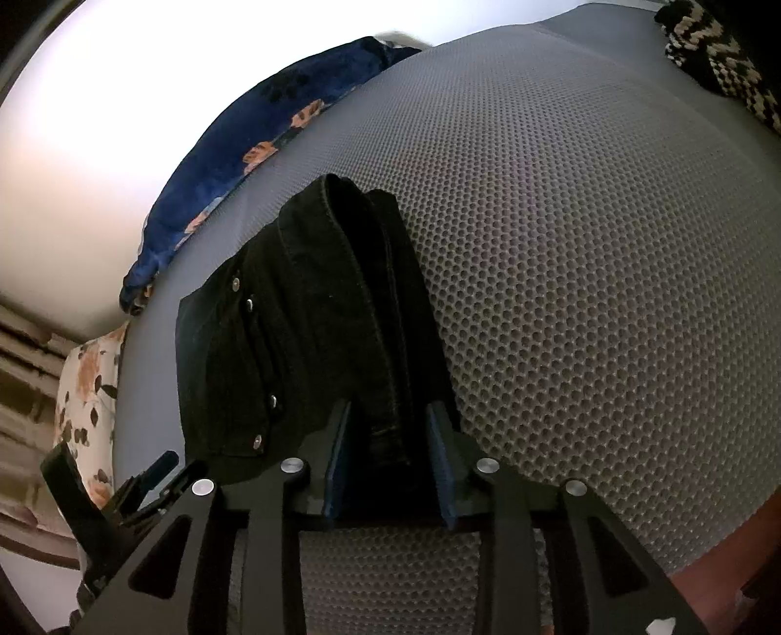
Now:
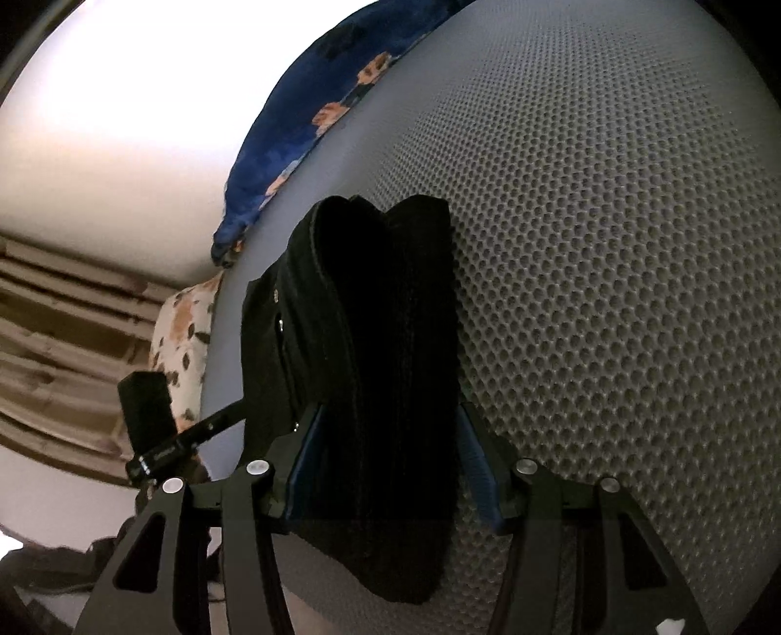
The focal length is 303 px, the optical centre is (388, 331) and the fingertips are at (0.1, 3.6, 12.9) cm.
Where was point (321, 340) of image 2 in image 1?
[330, 286]
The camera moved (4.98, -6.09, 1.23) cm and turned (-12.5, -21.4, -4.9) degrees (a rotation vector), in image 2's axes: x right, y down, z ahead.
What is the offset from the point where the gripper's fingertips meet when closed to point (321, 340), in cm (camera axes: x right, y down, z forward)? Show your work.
Same point in image 1: (330, 286)
Lens distortion: small
With the camera's turn undone = (330, 286) rotated by (12.5, 21.4, 4.9) degrees = (452, 214)
Disparity in x = 452 − 321 = 131 px
Pixels from centre = 452 − 388 = 64 px
Depth = (focal length × move right − pixels from centre × move ahead) / disparity = (303 × 4.98 − 64 × 1.23) / 131 = (1508.94 − 78.72) / 131 = 1430.22 / 131 = 10.9 cm
Right of the camera = (x − centre x) × depth / focal length = (321 − 388) × 10.9 / 303 = -2.4 cm
Down from the camera = (y − centre y) × depth / focal length = (340 − 331) × 10.9 / 303 = 0.3 cm
Offset = (right, down, depth) − fingertips = (-2.4, 0.3, 10.9) − (0.1, 3.6, 12.9) = (-2.5, -3.3, -2.0) cm
Between the fingers? no
